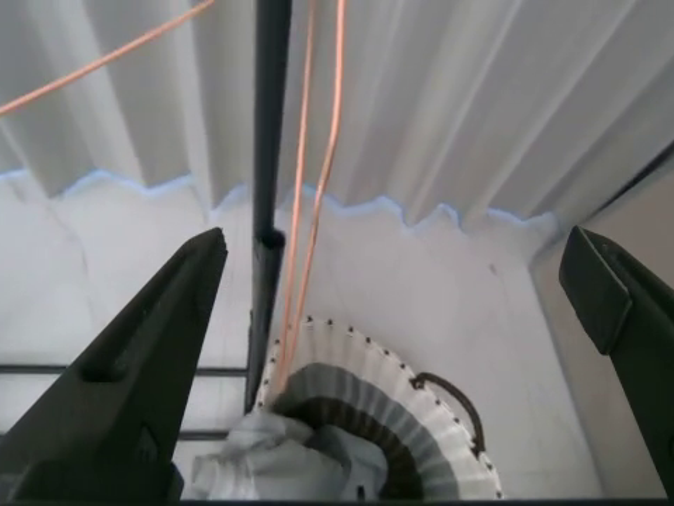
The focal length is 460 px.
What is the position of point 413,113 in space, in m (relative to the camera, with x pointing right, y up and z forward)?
(0.189, 0.343, 1.101)

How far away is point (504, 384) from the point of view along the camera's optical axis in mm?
1218

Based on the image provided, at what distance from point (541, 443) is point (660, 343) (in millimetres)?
1203

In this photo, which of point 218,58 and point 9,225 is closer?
point 218,58

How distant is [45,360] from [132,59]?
69.3 cm

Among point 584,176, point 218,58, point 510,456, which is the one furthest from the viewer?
point 584,176

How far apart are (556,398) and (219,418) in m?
0.898

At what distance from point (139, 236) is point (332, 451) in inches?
29.39

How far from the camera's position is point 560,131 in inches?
44.70

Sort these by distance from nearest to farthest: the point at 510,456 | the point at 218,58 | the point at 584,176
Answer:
the point at 218,58 < the point at 510,456 < the point at 584,176

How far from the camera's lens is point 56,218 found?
1.221 metres

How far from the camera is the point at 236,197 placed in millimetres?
1348

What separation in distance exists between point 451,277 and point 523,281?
245mm

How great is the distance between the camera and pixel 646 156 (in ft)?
3.901

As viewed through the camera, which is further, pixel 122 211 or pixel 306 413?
pixel 122 211

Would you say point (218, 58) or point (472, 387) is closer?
point (218, 58)

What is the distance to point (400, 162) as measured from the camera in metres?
1.261

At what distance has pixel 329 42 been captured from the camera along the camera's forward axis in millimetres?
928

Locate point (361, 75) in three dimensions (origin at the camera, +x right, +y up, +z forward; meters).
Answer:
(0.055, 0.392, 0.996)

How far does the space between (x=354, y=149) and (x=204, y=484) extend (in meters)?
0.863

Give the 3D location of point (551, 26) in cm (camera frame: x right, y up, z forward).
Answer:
(43.1, 45.6, 88.0)

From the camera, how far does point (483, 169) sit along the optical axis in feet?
4.110

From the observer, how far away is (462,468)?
0.729m
